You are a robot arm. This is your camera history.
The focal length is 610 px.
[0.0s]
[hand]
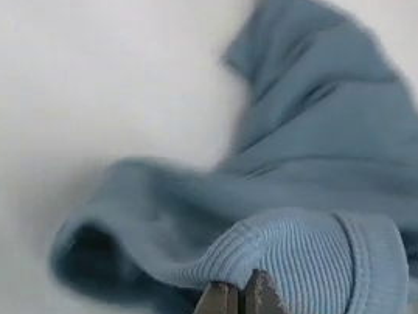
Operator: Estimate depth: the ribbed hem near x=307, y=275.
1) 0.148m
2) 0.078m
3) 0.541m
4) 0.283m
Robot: 1
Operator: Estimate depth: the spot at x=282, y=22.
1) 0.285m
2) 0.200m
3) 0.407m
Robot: 3
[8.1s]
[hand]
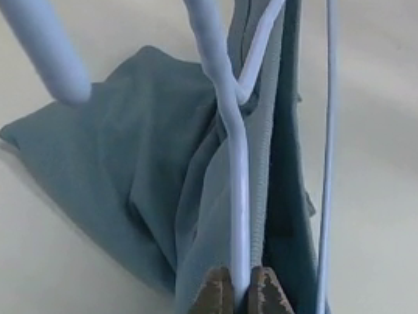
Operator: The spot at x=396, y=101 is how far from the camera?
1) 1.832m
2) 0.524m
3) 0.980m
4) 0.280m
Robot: 2
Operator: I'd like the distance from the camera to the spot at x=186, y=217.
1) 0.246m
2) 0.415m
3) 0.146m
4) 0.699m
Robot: 2
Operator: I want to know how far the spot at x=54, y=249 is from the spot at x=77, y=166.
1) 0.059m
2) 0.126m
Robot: 1
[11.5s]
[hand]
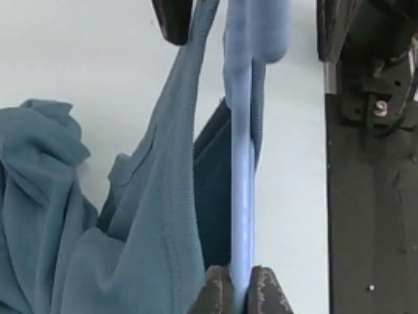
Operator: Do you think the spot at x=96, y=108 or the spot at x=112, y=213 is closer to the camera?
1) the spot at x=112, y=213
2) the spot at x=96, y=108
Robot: 1
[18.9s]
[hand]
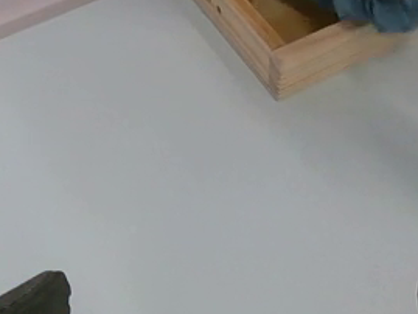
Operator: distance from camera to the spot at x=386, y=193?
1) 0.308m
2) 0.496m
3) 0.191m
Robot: 2
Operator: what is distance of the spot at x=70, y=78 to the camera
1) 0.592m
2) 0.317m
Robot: 1
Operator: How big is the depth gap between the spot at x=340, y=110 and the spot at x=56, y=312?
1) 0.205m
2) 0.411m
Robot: 2
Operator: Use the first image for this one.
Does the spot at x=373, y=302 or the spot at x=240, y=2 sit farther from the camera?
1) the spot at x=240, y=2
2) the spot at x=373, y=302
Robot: 1
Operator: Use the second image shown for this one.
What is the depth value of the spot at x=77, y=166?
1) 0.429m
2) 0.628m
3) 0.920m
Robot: 1
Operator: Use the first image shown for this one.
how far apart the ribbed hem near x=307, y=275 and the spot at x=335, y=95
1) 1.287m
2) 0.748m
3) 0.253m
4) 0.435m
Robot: 3
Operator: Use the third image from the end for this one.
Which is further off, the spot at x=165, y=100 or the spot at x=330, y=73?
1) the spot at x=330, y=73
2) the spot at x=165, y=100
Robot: 1
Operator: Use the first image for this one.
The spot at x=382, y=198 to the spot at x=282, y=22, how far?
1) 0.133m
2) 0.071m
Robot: 1
